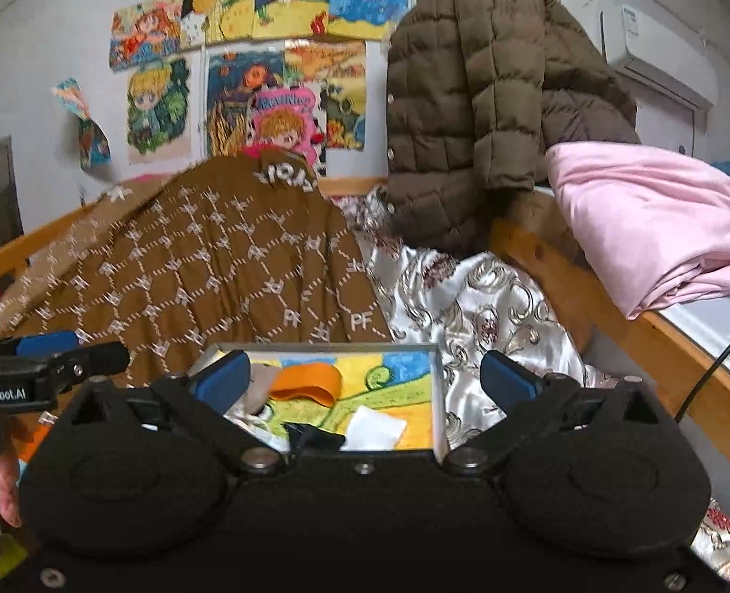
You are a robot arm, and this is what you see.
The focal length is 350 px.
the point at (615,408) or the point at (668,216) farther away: The point at (668,216)
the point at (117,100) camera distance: 831 millimeters
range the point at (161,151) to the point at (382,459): 1203 millimeters
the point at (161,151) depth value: 934 millimeters
